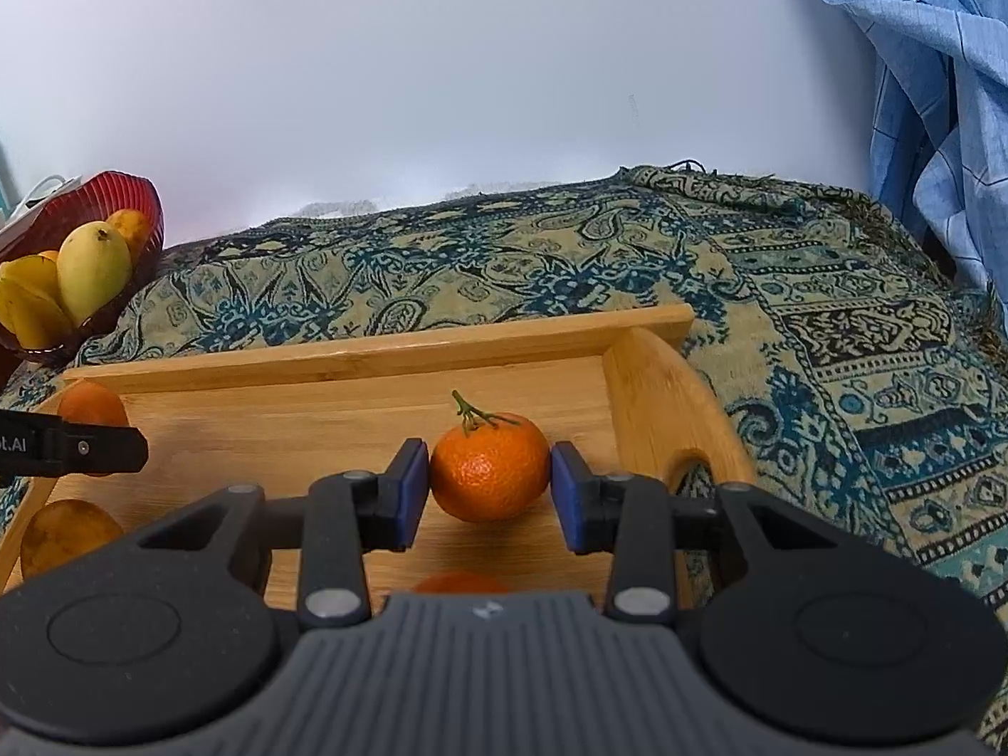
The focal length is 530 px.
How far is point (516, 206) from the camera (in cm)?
44.2
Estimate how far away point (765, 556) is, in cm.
6.3
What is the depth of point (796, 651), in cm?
4.3
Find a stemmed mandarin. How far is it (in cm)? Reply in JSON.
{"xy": [490, 468], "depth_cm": 13.2}
